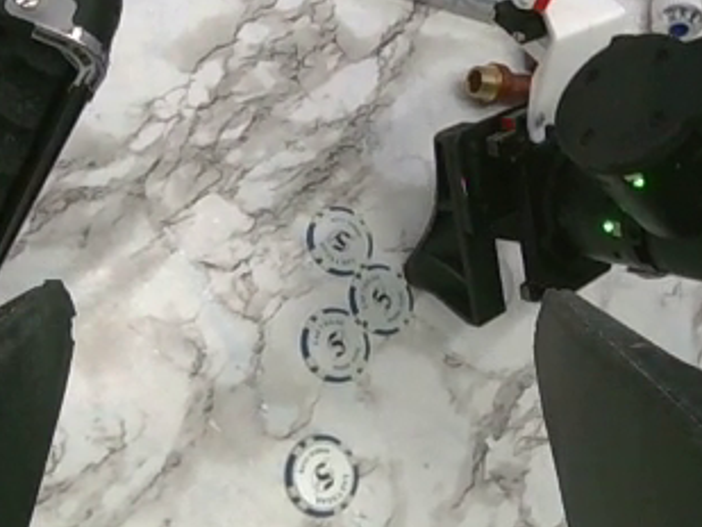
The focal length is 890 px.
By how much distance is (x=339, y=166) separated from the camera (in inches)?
20.30

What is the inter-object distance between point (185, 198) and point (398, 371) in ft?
0.495

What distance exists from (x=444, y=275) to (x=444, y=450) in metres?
0.099

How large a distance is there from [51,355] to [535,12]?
31.9 centimetres

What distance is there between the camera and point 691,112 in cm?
29.4

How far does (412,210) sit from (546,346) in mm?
391

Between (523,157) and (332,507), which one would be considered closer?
(523,157)

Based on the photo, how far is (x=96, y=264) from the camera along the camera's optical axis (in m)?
0.433

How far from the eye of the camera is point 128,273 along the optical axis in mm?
440

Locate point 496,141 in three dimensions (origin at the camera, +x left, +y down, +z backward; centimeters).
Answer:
(-6.7, -5.6, -41.0)

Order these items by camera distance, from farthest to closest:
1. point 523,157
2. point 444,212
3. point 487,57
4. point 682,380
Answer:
point 487,57 → point 444,212 → point 523,157 → point 682,380

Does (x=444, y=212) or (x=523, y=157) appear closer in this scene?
(x=523, y=157)

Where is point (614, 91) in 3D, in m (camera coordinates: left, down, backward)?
(-0.097, -0.063, -0.324)

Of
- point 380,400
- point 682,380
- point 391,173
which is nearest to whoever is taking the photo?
point 682,380

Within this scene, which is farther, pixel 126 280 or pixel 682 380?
pixel 126 280

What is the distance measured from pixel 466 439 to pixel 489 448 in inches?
0.63

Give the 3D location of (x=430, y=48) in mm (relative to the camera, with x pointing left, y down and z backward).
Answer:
(-52, -140, -573)

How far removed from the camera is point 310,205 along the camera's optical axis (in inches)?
19.66

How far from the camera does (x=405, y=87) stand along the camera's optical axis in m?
0.555

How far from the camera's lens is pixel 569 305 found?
13.4 cm

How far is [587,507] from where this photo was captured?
122 mm

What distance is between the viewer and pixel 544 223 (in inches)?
16.73

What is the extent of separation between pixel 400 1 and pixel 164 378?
29.1 centimetres
